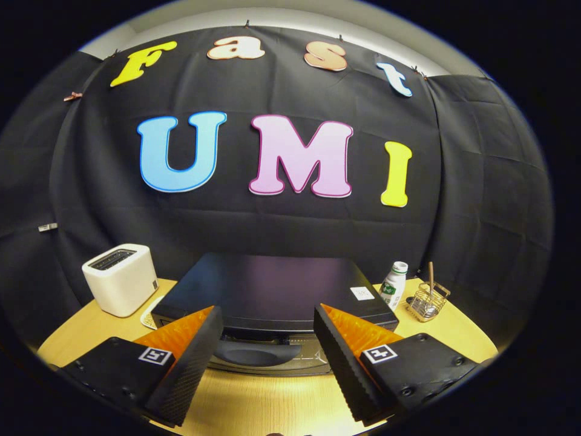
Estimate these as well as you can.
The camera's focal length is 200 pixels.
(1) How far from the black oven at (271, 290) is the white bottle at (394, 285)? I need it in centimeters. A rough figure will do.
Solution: 30cm
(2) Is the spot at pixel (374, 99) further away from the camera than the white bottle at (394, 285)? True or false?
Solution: True
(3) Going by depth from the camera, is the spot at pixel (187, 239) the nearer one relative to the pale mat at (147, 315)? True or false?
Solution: False
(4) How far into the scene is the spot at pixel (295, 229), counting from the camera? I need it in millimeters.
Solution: 693mm
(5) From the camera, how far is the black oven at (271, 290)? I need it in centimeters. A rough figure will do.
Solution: 27cm
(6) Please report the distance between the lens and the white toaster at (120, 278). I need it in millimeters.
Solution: 306mm
